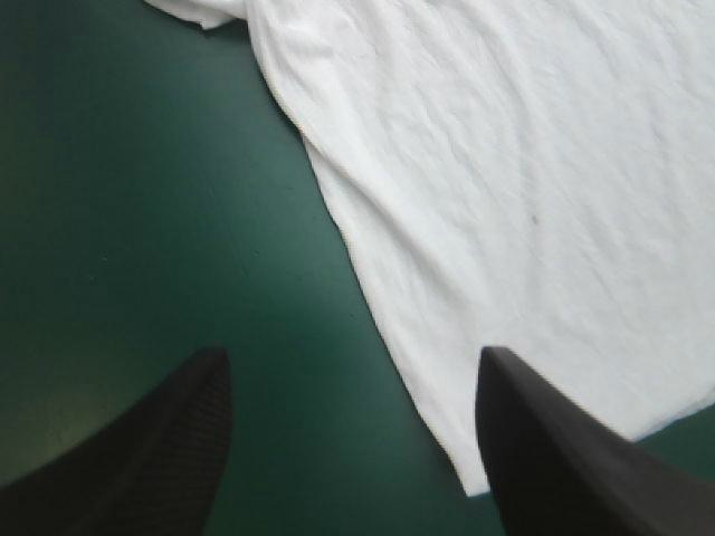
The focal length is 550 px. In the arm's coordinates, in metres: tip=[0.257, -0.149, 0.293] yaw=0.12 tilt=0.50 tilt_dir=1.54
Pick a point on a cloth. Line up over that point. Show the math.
Cloth: pixel (512, 155)
Where the gripper would land: (328, 341)
Gap right in the image ~ 0.122 m
Gap up in the image ~ 0.114 m
Image right, in the arm's axes = (cos(yaw), sin(yaw)) = (cos(0.12), sin(0.12)) = (0.993, 0.120)
Image up, in the arm's axes = (-sin(yaw), cos(yaw)) = (-0.120, 0.993)
Move = gap right * image right + gap up * image up = 0.122 * (0.993, 0.120) + 0.114 * (-0.120, 0.993) = (0.107, 0.128) m
New position = tip + move = (0.257, -0.149) + (0.107, 0.128) = (0.364, -0.021) m
Length of the move = sqrt(0.107**2 + 0.128**2) = 0.167 m
Lined up before moving (within 0.02 m)? 0.167 >= 0.02, so no
